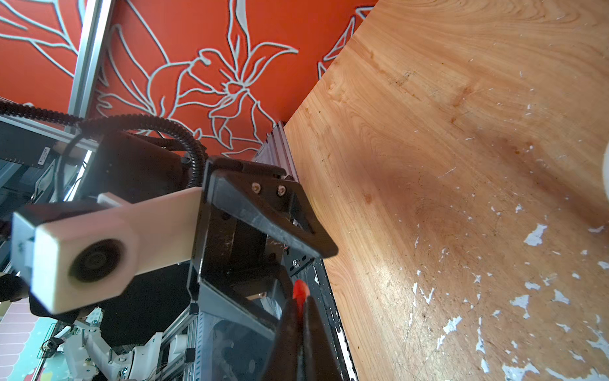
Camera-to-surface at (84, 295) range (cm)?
9.7
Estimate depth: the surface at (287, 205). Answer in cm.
17.6
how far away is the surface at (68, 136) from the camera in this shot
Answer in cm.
52.6
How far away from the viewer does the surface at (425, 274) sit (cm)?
25.0
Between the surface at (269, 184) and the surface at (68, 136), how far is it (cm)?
67.4
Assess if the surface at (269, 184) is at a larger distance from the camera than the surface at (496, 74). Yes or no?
No
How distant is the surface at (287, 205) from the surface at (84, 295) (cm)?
12.0
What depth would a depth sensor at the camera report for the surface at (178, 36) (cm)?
47.2
